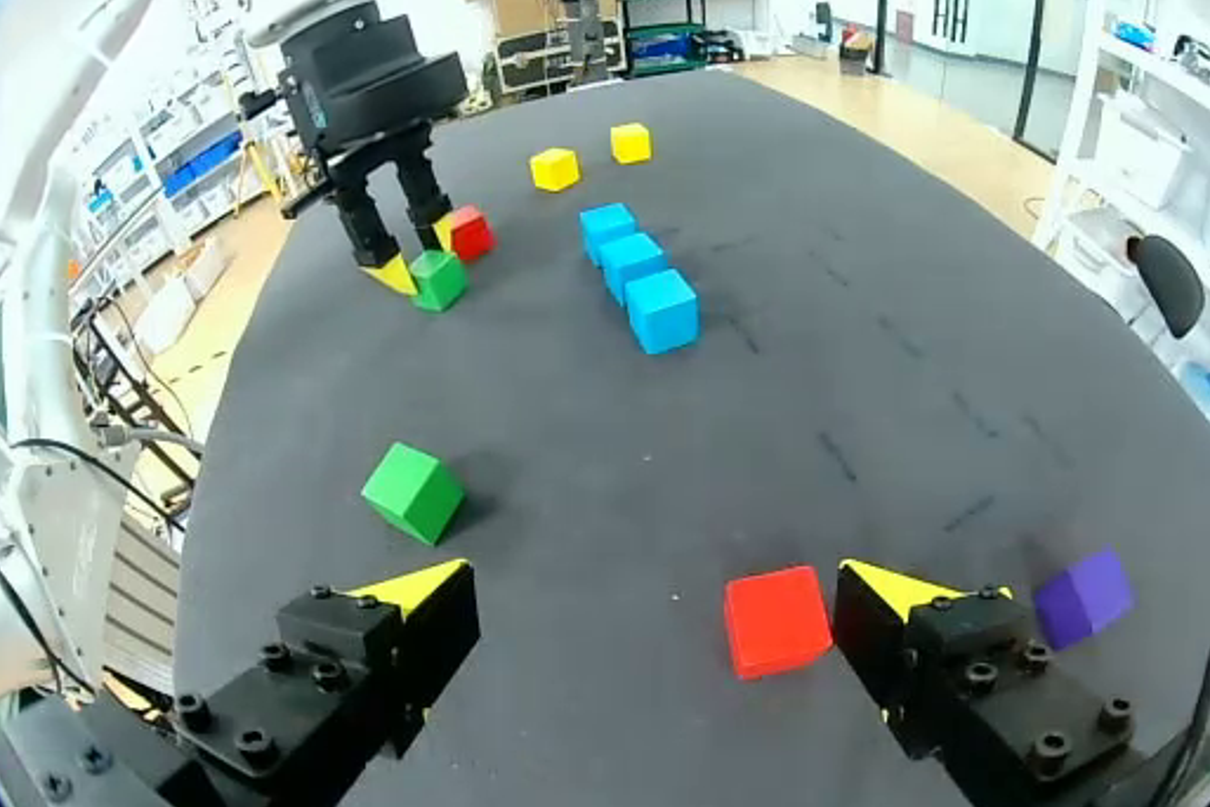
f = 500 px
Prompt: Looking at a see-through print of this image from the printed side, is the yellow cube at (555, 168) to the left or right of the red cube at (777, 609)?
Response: left

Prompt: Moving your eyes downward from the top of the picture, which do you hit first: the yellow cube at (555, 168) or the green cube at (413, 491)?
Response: the yellow cube

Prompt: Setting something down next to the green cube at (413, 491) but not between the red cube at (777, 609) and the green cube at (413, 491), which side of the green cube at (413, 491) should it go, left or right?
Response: left

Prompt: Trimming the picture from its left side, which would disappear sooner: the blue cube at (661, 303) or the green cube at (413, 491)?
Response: the green cube

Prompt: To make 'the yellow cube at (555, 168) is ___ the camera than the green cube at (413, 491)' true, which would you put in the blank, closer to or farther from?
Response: farther from

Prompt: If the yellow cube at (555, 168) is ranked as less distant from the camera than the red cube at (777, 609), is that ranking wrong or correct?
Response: wrong

